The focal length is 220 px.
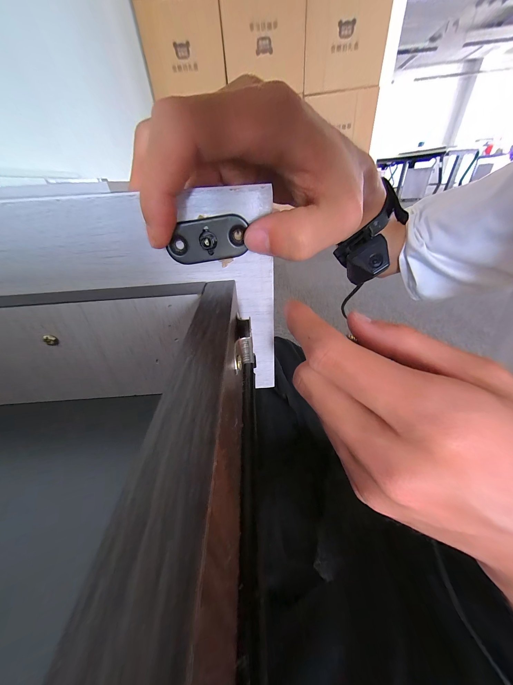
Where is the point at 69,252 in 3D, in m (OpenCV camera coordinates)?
(-0.094, -0.046, 0.111)

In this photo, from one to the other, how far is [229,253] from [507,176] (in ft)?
0.941

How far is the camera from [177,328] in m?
0.120

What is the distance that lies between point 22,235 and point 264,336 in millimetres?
133

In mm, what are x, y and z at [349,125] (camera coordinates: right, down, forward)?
(770, -1796, 1825)

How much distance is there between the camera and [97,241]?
0.358 feet

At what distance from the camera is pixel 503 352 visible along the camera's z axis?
25.4 centimetres

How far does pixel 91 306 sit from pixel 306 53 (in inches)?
96.51

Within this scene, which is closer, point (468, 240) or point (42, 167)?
point (468, 240)

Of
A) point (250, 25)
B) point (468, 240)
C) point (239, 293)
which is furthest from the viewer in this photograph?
point (250, 25)

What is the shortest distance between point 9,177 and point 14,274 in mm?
1074

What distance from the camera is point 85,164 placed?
82.4 centimetres

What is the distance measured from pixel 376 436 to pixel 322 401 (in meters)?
0.024

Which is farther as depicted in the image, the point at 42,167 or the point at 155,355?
the point at 42,167

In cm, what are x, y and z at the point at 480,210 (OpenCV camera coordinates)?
(22.2, -13.1, 21.8)

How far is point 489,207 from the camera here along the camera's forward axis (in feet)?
0.700

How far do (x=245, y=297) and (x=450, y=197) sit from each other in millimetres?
308

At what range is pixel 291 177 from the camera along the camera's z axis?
4.14 inches

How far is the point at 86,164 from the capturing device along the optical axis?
82.4 cm

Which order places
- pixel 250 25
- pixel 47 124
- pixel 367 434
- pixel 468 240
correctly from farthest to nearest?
1. pixel 250 25
2. pixel 47 124
3. pixel 468 240
4. pixel 367 434

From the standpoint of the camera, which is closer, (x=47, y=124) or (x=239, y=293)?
(x=239, y=293)

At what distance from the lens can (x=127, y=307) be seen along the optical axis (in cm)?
11.3

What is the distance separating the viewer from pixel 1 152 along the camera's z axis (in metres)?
0.728
